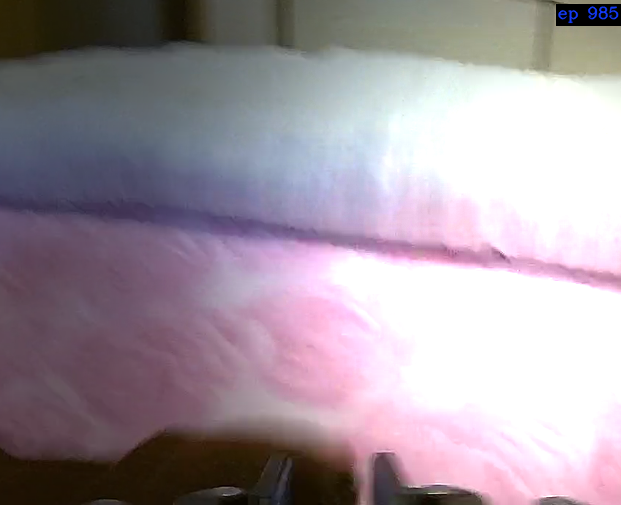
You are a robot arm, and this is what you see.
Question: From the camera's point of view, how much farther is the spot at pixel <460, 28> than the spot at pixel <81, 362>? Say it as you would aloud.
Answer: one thousand one hundred twenty-nine millimetres

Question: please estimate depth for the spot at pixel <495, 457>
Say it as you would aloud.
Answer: two hundred fifty-nine millimetres

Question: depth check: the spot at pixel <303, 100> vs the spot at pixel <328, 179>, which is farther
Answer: the spot at pixel <303, 100>

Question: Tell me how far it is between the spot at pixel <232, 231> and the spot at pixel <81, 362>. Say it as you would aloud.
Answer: one hundred eighty-seven millimetres

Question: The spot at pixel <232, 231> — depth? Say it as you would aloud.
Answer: four hundred seventy-five millimetres

